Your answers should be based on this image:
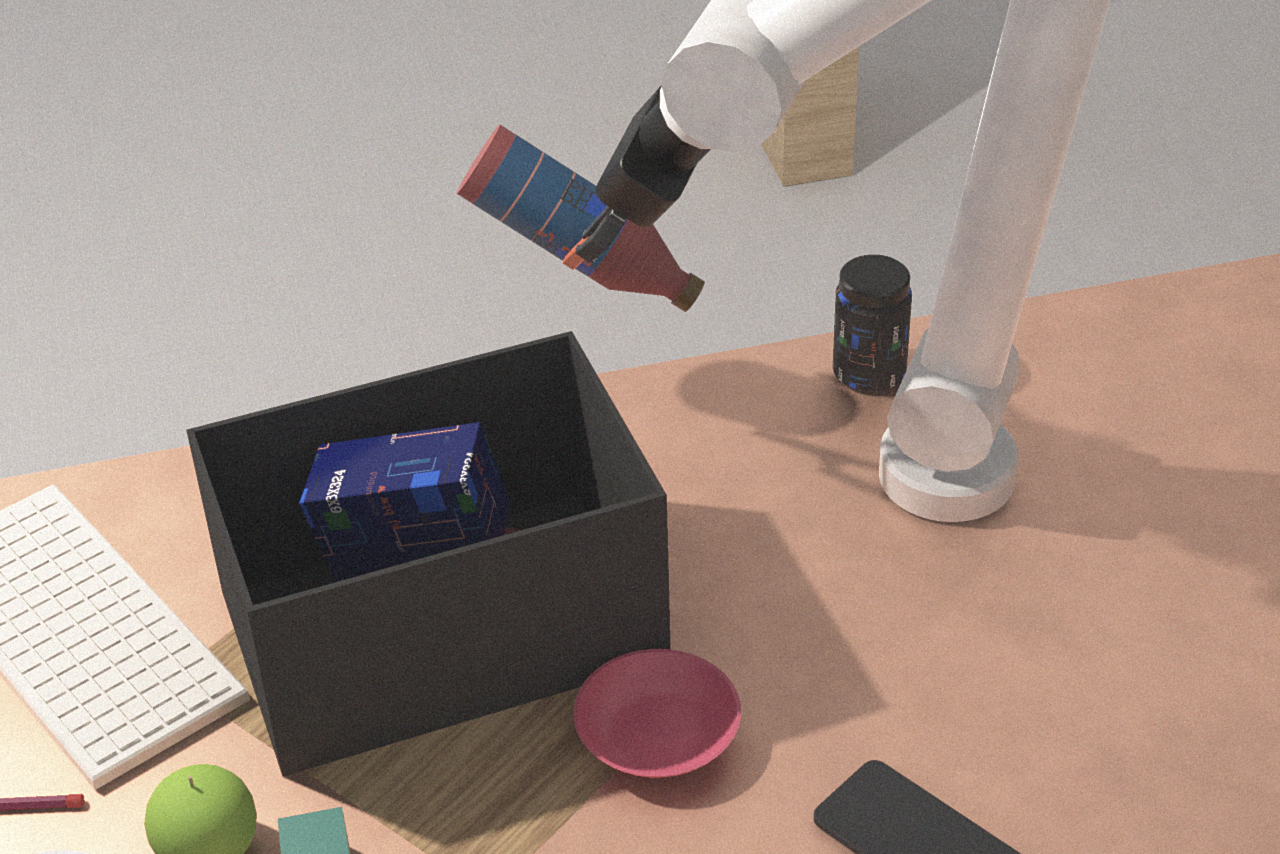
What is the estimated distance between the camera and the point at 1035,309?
75.44 inches

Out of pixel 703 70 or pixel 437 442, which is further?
pixel 437 442

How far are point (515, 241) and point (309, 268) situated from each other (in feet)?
1.139

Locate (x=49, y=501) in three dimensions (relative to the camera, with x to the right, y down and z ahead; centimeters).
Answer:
(-48.0, 6.1, 173.3)

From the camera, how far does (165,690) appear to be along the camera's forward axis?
1574 mm

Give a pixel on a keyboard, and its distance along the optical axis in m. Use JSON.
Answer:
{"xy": [98, 644], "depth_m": 1.611}

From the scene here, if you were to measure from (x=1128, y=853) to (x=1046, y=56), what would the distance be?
0.546 meters

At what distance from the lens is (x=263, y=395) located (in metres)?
3.311

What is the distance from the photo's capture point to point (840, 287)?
1.787 meters

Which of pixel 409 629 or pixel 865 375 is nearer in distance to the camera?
pixel 409 629

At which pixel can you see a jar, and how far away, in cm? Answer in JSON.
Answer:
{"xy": [872, 323], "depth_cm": 177.9}

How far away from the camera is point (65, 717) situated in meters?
1.557

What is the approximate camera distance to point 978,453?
1660mm

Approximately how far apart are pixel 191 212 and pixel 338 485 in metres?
2.252

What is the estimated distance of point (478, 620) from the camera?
1.505m

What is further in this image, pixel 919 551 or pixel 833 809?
pixel 919 551

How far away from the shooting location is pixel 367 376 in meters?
3.339

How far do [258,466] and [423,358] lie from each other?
5.820ft

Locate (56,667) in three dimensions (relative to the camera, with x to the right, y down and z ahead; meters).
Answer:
(-0.437, 0.180, 1.595)
